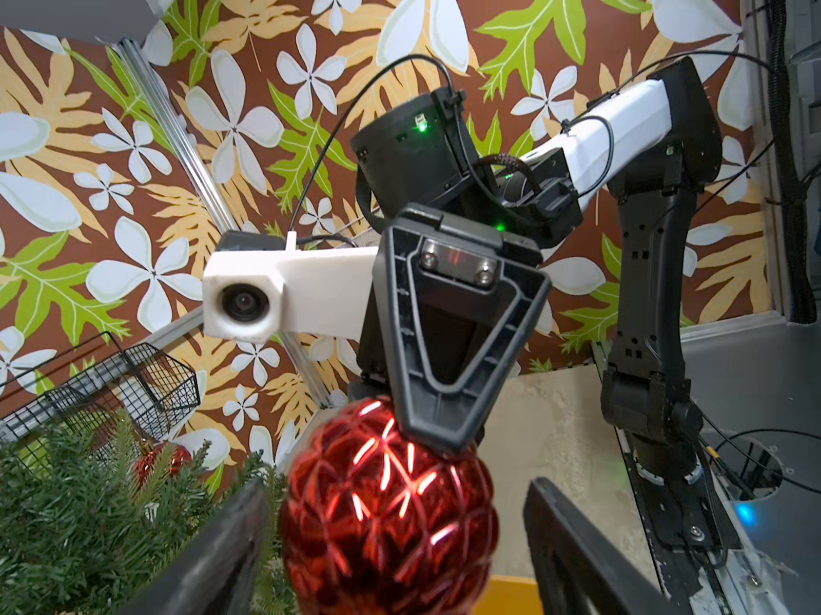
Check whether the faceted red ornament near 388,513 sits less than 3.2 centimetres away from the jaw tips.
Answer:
Yep
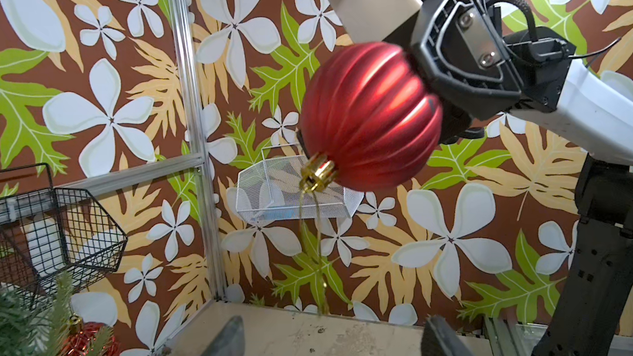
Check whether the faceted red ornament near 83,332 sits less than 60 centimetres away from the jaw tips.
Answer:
Yep
